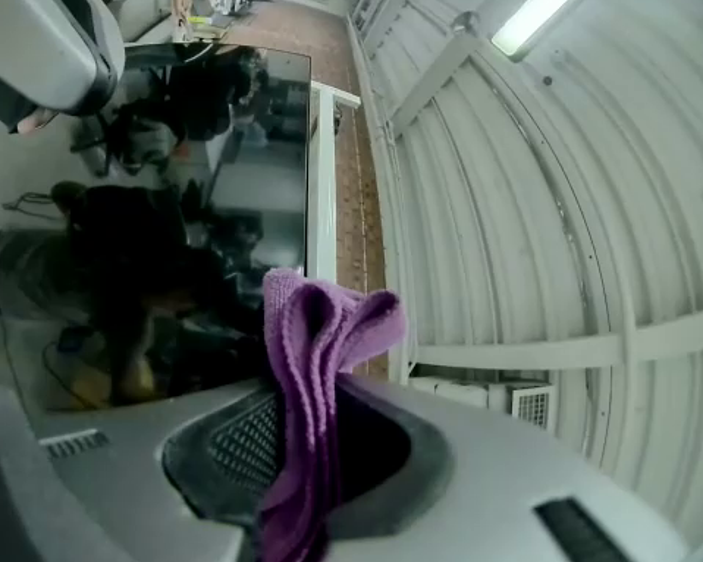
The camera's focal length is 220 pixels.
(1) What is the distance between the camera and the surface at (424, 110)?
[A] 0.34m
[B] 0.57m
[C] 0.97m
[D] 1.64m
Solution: D
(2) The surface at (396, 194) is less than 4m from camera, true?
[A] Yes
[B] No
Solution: A
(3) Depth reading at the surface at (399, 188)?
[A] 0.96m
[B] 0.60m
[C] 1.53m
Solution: C
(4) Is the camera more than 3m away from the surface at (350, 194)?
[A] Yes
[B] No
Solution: B
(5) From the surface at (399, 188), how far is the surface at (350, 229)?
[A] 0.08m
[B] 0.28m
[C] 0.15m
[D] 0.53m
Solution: D
